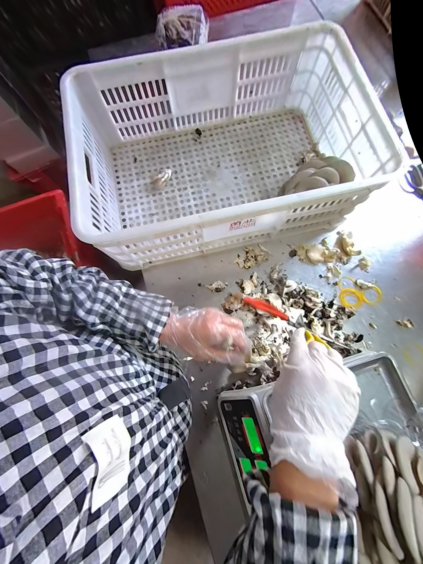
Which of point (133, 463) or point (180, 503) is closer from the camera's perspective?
point (133, 463)

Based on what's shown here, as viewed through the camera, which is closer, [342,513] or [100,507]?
[100,507]

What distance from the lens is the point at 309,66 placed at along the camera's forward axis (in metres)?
0.490

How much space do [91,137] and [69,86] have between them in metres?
0.087

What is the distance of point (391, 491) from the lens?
0.234m

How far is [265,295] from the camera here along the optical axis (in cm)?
47.6

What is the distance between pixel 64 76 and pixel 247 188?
447mm

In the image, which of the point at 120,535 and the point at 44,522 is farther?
the point at 120,535

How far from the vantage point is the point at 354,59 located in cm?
40.2

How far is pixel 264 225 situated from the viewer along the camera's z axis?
0.444m

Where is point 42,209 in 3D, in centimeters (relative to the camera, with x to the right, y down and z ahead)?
(-64.7, -27.9, 76.9)

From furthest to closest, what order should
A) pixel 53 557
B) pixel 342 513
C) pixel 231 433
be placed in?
pixel 231 433, pixel 342 513, pixel 53 557

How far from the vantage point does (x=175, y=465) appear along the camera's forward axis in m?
0.220

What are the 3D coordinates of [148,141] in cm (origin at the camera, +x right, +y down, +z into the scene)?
(-18.5, -40.8, 58.3)

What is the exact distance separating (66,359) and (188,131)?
25.58 inches

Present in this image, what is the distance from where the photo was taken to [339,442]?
19.1 cm

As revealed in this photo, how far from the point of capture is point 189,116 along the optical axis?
549 mm

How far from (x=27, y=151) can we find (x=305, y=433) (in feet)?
5.709

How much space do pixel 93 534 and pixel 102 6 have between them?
4.781ft

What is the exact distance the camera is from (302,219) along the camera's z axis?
1.501ft

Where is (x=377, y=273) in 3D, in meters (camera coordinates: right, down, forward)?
(0.408, -0.021, 0.494)

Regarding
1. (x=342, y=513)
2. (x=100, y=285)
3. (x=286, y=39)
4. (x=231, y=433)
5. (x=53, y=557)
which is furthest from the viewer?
(x=286, y=39)

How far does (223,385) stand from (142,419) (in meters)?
0.287
